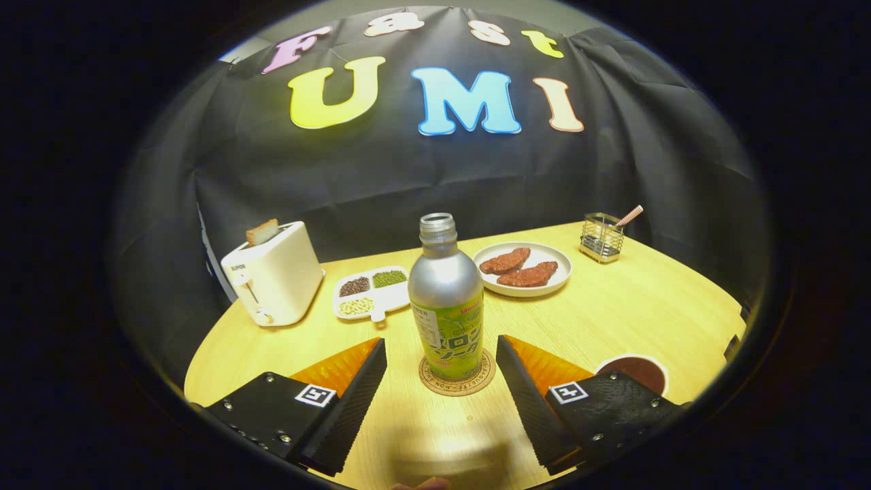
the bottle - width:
5 centimetres
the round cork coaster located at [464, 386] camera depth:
20 centimetres
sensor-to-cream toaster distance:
26 centimetres
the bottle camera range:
14 centimetres
